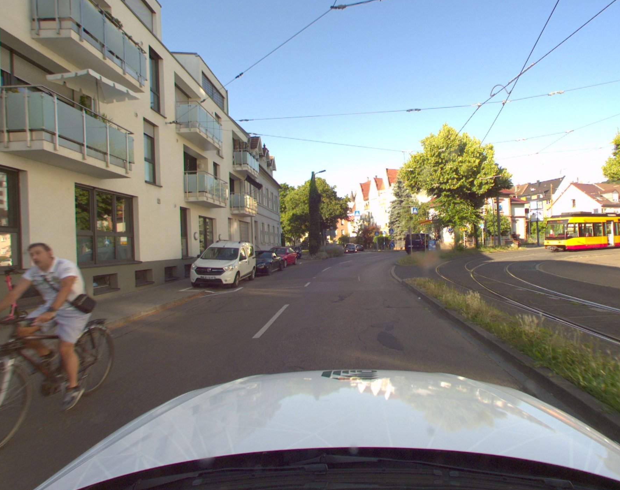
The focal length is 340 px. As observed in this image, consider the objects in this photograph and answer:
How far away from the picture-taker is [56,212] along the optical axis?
31.5ft

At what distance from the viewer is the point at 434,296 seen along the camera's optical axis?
27.4 feet

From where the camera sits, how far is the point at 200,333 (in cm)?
694

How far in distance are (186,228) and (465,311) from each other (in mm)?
14101

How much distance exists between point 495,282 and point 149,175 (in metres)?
14.0

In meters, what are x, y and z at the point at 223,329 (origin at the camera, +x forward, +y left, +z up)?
(7.03, 1.71, -1.68)

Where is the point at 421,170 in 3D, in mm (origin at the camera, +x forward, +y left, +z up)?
(30211, -10276, 6790)

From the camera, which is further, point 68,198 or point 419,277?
point 419,277

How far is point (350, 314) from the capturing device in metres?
7.44

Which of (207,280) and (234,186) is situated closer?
(207,280)

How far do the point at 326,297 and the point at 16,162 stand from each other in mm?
8036

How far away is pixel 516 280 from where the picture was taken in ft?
35.6

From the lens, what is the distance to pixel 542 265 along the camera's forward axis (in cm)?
1603

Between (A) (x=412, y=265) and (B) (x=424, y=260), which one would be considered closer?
(A) (x=412, y=265)

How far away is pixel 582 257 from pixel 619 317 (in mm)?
17263

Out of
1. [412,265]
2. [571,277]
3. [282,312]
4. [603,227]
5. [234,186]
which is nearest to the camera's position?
[282,312]

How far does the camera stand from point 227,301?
35.3 feet

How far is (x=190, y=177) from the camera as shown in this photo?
16639 mm

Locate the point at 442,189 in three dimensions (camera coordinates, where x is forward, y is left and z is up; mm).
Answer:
(30548, -12440, 5159)

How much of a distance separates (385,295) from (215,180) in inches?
588

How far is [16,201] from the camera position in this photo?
877cm

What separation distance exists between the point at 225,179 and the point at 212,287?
1043 cm

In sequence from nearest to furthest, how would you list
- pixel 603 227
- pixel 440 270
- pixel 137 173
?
pixel 137 173
pixel 440 270
pixel 603 227
